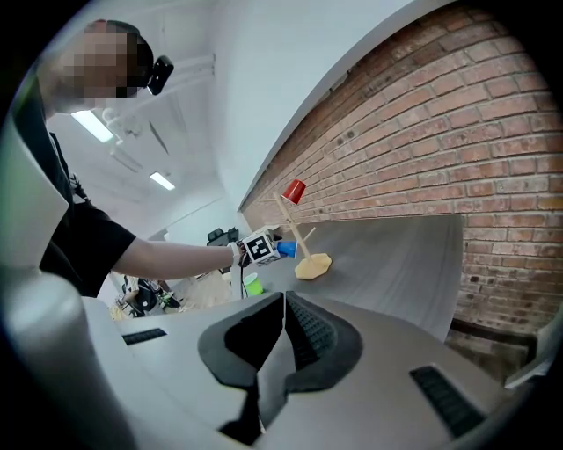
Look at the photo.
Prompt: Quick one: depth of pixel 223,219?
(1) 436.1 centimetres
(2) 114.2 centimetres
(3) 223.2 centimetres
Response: 1

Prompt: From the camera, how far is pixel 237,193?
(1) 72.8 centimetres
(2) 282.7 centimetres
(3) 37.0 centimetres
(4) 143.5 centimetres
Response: 2

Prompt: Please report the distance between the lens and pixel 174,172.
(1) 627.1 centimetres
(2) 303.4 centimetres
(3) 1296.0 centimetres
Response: 2

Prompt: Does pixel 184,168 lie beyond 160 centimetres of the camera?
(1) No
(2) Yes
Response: 2

